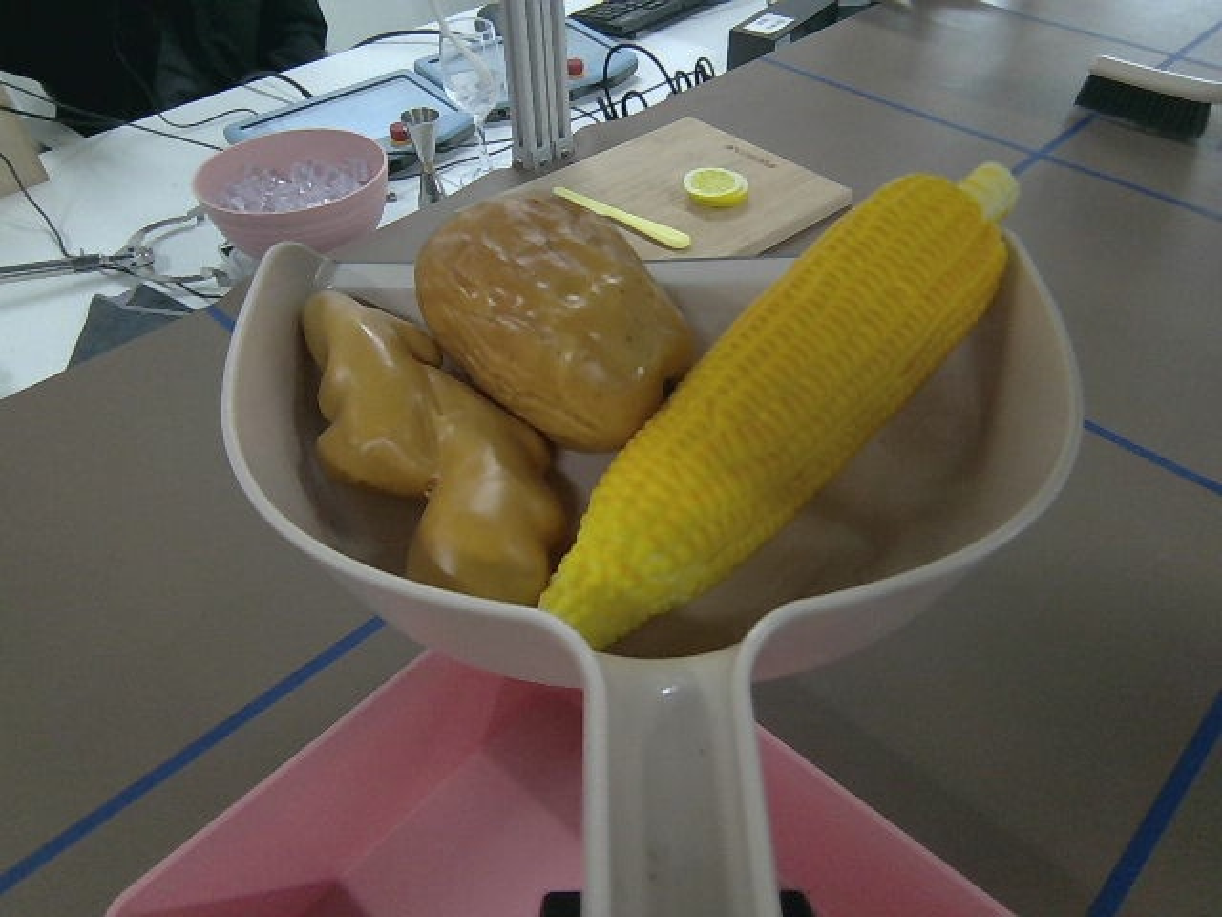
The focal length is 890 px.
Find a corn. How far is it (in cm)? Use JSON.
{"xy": [842, 339], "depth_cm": 21.6}
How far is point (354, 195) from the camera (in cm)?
90.3
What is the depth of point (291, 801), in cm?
39.1
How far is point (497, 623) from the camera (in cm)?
16.0
